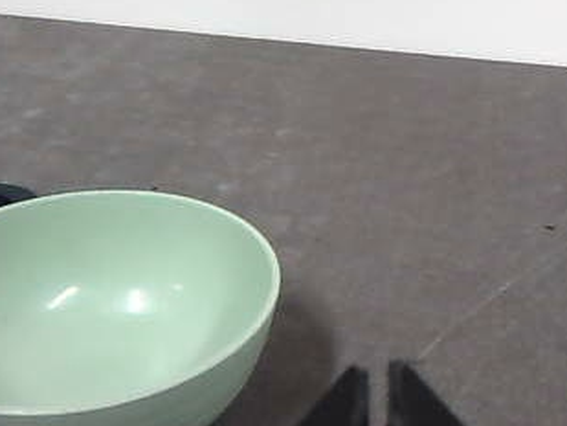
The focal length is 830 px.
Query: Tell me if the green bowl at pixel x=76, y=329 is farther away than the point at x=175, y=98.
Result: no
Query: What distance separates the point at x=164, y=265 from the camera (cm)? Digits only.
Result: 36.9
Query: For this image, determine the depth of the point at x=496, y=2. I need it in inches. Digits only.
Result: 26.7
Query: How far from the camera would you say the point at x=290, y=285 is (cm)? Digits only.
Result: 40.5
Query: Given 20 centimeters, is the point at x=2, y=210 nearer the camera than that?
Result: no
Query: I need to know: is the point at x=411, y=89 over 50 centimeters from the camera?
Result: yes
